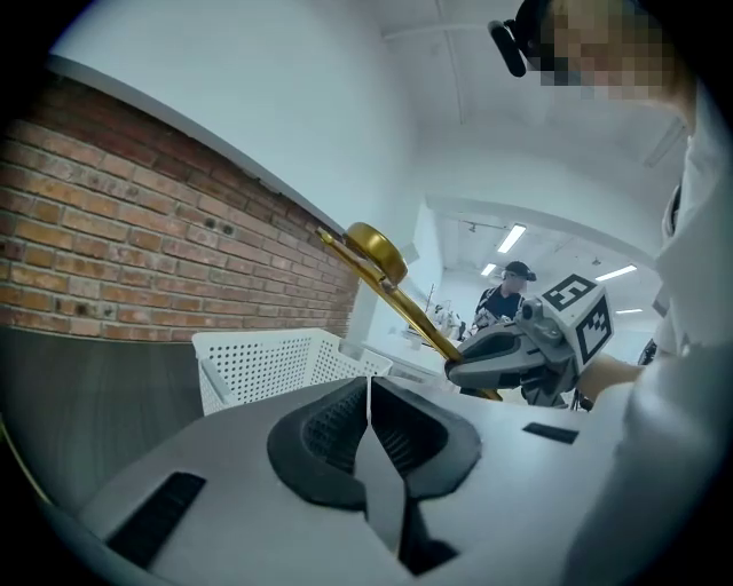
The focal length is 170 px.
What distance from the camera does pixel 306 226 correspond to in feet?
2.757

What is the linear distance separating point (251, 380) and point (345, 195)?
903 millimetres

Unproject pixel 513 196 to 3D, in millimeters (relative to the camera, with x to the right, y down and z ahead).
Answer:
(1230, -813, 1097)

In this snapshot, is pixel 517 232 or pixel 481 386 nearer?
pixel 481 386

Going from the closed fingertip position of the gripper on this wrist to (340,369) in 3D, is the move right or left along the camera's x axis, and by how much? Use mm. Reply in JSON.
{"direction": "left", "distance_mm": 87}

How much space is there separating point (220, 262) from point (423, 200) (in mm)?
1522

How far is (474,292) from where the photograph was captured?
4880 mm

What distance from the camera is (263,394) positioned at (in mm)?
352

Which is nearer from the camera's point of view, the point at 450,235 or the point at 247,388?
the point at 247,388

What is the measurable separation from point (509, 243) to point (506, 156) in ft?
8.148

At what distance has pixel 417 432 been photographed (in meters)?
0.063

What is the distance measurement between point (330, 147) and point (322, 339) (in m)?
0.841

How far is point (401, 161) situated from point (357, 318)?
4.693ft

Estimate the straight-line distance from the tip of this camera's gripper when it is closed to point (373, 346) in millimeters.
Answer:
1217

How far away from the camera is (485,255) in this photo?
169.59 inches

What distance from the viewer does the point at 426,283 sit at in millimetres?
3115

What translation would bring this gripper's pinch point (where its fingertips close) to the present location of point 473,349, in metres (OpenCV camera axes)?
(0.120, 0.017, 0.076)

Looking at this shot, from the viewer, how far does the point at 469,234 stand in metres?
3.472

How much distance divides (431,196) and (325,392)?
1716 mm

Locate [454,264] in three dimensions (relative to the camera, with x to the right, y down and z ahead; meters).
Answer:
(2.742, -0.863, 5.177)

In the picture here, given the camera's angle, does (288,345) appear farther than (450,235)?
No

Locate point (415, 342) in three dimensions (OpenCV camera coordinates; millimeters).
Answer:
(439, 481, 1560)

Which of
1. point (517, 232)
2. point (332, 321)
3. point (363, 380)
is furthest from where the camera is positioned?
point (517, 232)

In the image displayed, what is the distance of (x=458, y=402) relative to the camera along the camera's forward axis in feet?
0.218

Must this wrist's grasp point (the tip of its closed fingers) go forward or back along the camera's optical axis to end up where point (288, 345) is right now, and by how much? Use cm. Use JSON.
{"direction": "forward", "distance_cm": 29.9}

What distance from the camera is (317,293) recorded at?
1044 millimetres

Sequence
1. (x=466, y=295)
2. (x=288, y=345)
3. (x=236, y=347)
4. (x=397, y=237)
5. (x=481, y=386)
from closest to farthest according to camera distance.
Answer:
(x=481, y=386) < (x=236, y=347) < (x=288, y=345) < (x=397, y=237) < (x=466, y=295)
